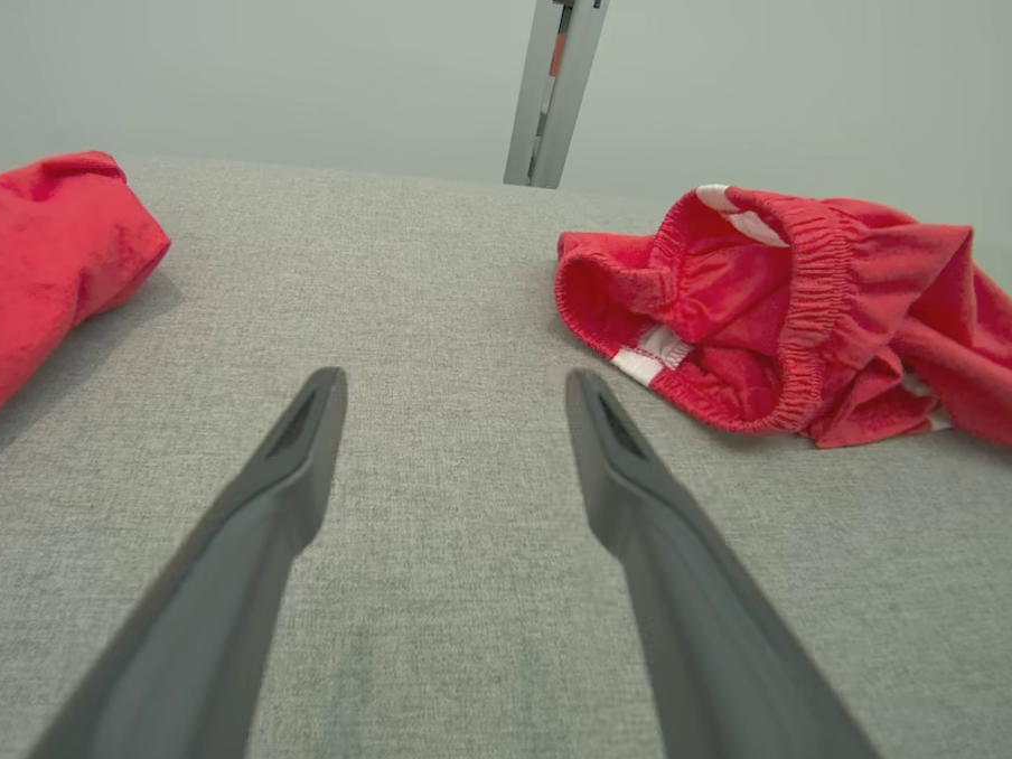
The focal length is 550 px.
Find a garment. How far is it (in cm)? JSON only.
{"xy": [797, 319], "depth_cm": 19.9}
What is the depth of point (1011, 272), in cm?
42.4
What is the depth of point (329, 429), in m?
0.093
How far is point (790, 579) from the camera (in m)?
0.183
